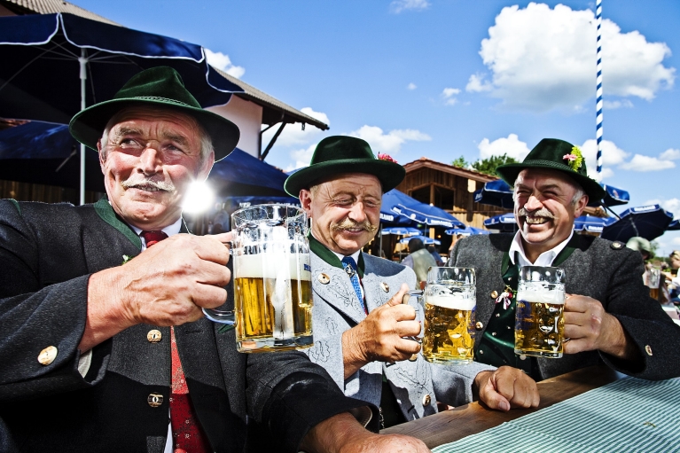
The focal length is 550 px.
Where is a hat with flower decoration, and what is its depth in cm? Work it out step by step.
Location: (345, 162)
Edge pixels: (288, 176), (402, 167)
Size in pixels = √((402 − 288)² + (176 − 167)²) = 114 px
Real size ≈ 30.0 cm
Depth = focal length × real size ÷ size in pixels = 550 × 30.0 ÷ 114 = 144.7 cm
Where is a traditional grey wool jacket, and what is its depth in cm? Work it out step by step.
Location: (369, 378)
Edge pixels: (310, 238), (452, 405)
Size in pixels = √((452 − 310)² + (405 − 238)²) = 219 px
Real size ≈ 51.0 cm
Depth = focal length × real size ÷ size in pixels = 550 × 51.0 ÷ 219 = 128.1 cm
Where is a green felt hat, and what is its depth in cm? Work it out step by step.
Location: (156, 97)
Edge pixels: (78, 113), (238, 128)
Size in pixels = √((238 − 78)² + (128 − 113)²) = 161 px
Real size ≈ 32.5 cm
Depth = focal length × real size ÷ size in pixels = 550 × 32.5 ÷ 161 = 111.0 cm
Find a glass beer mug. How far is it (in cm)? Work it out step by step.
Location: (270, 280)
Edge pixels: (270, 206), (270, 349)
Size in pixels = 349 − 206 = 143 px
Real size ≈ 19.6 cm
Depth = focal length × real size ÷ size in pixels = 550 × 19.6 ÷ 143 = 75.4 cm
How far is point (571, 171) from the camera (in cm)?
145.3
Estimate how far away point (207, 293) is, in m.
0.735
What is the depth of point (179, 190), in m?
1.093
